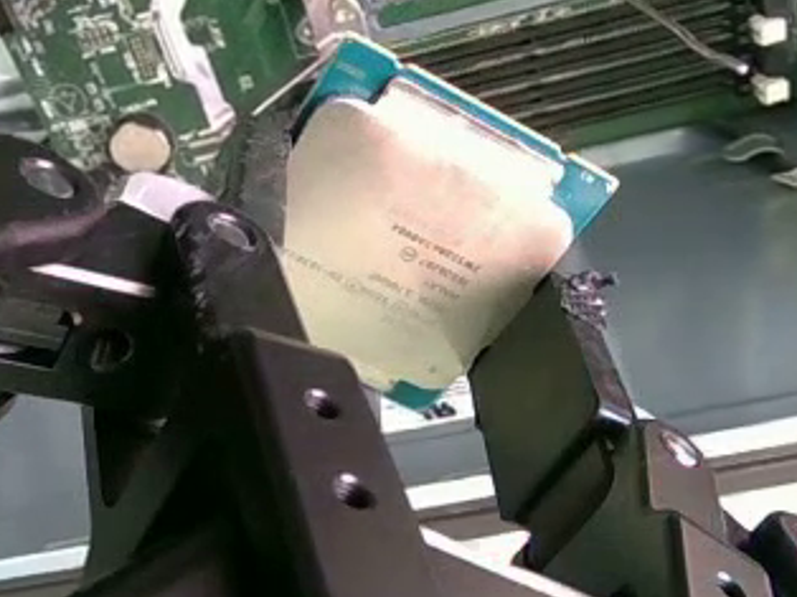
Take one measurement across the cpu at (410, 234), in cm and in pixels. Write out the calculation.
True size ≈ 4.0 cm
Opposite edges: (287, 163), (526, 301)
Size in pixels = √((526 - 287)² + (301 - 163)²) = 276 px
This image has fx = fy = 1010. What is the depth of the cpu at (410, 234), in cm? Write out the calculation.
Distance = focal length · true size / size in pixels = 1010 · 4.0 / 276 = 14.6 cm
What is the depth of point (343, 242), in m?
0.145
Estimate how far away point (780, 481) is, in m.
0.218
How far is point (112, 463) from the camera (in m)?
0.115
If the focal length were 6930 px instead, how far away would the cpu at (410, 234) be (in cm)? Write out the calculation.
Distance = focal length · true size / size in pixels = 6930 · 4.0 / 276 = 100.4 cm
